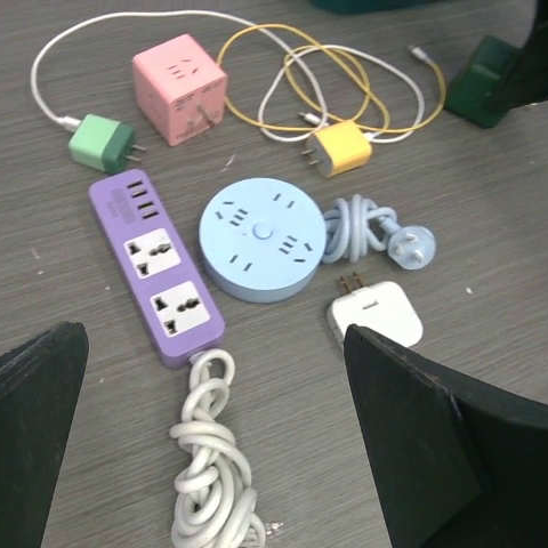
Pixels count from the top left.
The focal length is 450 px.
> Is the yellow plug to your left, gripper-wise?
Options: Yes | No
No
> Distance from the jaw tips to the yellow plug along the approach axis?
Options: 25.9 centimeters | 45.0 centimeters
25.9 centimeters
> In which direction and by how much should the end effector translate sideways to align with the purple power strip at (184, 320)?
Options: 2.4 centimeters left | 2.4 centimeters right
2.4 centimeters left
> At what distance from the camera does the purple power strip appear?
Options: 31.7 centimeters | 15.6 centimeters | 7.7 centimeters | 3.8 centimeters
31.7 centimeters
